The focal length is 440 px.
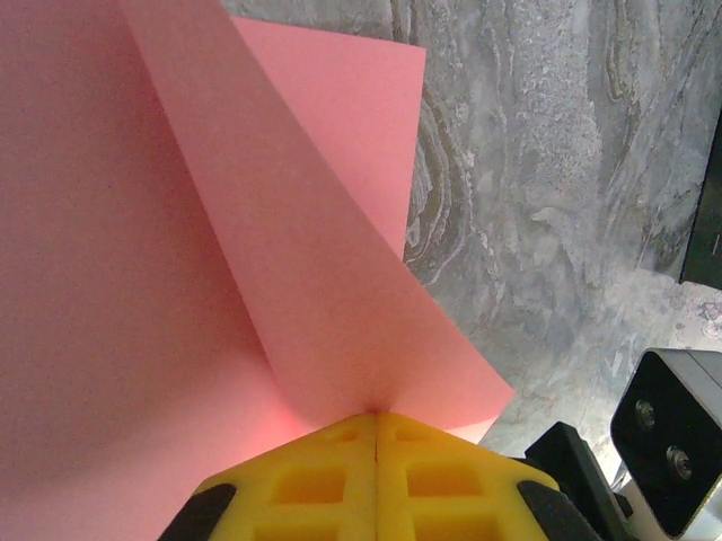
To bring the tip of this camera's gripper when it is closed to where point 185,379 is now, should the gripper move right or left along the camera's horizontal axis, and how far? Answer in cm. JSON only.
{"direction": "left", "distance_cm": 4.0}

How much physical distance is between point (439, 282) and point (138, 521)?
0.104 m

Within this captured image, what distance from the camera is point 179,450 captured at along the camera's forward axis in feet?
0.318

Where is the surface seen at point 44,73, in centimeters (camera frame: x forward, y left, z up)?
(6.2, 4.6, 2.8)

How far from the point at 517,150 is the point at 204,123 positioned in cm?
12.3

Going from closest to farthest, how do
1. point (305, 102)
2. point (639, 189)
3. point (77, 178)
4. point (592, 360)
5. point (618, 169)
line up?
point (77, 178), point (305, 102), point (618, 169), point (639, 189), point (592, 360)

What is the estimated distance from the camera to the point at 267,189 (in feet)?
0.217

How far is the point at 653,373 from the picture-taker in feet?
0.444

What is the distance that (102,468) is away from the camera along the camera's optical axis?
8.6 cm

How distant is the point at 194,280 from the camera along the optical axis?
3.45 inches

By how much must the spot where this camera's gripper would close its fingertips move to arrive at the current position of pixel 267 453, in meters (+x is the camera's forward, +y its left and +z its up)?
(-0.020, 0.018, 0.005)

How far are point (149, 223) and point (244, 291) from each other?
0.021 metres

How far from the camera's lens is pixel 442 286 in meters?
0.151

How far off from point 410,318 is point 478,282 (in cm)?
8.9

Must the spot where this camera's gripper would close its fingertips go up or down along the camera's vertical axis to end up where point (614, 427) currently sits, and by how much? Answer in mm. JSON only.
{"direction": "down", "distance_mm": 20}

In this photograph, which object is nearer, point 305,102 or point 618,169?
point 305,102

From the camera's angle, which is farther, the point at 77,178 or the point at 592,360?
the point at 592,360

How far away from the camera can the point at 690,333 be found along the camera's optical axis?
1.946 ft

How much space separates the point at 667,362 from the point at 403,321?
97mm

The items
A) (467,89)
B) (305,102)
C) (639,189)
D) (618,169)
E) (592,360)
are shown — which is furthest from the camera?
(592,360)

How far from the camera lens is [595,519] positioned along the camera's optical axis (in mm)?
149

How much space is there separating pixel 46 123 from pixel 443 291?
118 millimetres

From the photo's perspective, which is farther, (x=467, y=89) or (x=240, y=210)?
(x=467, y=89)

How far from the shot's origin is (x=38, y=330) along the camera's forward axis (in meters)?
0.072

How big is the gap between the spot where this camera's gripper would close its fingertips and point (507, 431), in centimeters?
17.2

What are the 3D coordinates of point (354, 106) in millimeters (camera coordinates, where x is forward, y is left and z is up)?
(100, 3, 37)

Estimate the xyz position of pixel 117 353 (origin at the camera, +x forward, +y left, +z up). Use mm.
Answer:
(82, 46, -15)
